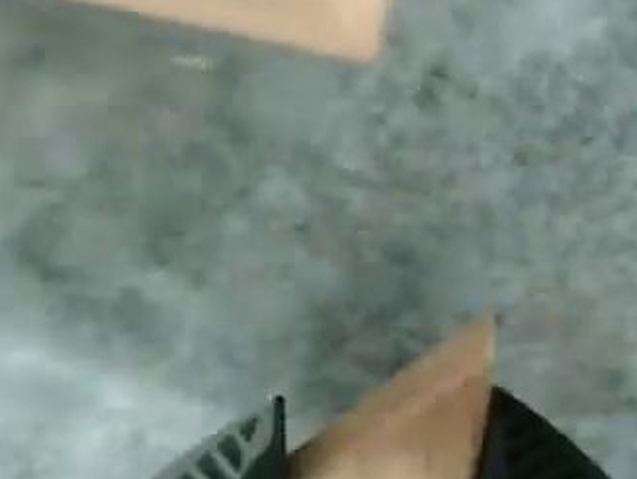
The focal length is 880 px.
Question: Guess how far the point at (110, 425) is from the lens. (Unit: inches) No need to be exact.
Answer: 5 in

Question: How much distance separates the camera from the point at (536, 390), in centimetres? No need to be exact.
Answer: 13 cm

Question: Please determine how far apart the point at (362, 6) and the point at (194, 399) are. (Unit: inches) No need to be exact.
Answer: 2 in

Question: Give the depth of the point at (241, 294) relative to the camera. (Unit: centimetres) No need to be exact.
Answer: 12 cm

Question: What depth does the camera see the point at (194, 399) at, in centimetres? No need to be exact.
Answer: 12 cm

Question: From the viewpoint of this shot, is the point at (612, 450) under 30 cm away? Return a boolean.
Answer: True

